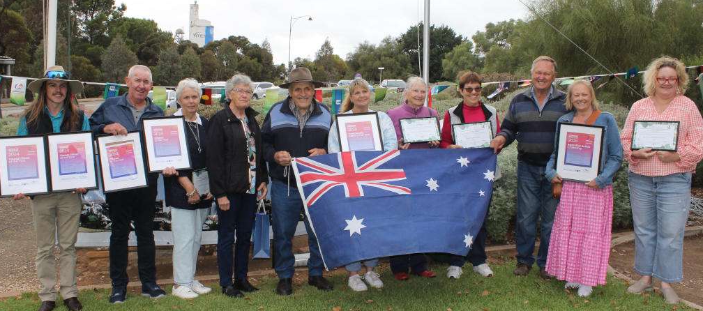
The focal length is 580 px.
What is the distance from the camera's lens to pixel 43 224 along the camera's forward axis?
4.75 metres

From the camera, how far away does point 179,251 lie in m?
5.19

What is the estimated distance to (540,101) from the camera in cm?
557

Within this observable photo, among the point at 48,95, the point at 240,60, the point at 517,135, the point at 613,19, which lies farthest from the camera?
the point at 240,60

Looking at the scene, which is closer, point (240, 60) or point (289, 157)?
point (289, 157)

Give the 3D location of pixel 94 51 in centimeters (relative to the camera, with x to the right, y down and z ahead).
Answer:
(-2317, -934, 5227)

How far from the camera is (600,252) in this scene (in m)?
5.16

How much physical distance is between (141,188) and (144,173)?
24 centimetres

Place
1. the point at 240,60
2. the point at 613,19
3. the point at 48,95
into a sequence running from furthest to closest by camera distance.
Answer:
the point at 240,60 > the point at 613,19 > the point at 48,95

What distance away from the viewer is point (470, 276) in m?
5.87

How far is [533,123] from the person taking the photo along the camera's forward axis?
5.52 metres

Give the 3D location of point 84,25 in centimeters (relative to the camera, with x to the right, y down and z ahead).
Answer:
(-2684, -1309, 5833)

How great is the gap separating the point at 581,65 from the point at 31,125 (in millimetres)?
12165

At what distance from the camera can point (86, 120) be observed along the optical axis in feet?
16.3

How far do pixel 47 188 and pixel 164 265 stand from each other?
8.30 feet

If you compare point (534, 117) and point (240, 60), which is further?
point (240, 60)

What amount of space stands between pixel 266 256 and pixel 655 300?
147 inches

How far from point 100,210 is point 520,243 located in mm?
4633

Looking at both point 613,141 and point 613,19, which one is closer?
point 613,141

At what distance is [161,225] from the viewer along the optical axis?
6.56 meters

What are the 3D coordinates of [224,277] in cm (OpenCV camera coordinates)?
(-117, 112, 532)

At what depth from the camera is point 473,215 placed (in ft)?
16.6

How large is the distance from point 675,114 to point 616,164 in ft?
2.10
